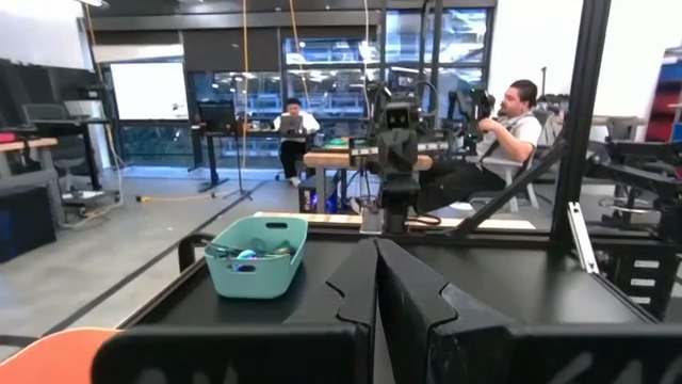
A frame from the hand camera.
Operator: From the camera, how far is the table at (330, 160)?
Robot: approx. 208.7 cm
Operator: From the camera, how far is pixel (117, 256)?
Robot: approx. 261.9 cm
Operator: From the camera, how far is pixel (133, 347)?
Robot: approx. 3.5 cm
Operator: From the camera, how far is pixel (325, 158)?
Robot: approx. 209.4 cm
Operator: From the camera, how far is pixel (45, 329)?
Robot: approx. 179.2 cm
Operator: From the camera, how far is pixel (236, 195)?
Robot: approx. 414.6 cm
